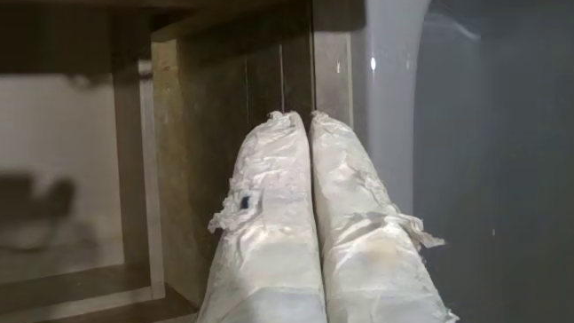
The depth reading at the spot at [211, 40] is 77.3 cm.
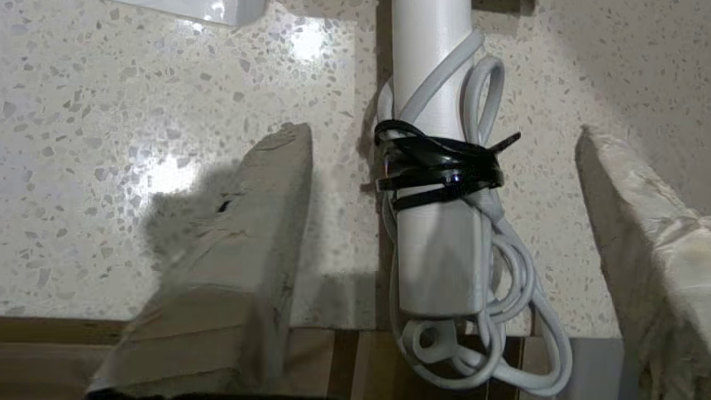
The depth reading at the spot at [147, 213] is 23.1 cm.
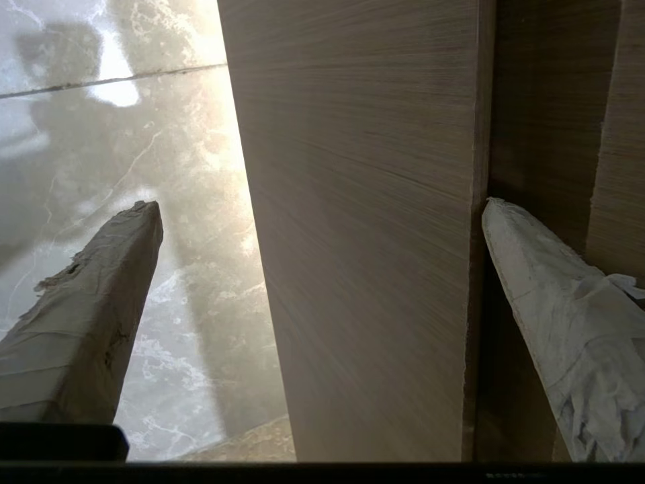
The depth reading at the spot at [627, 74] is 9.4 cm.
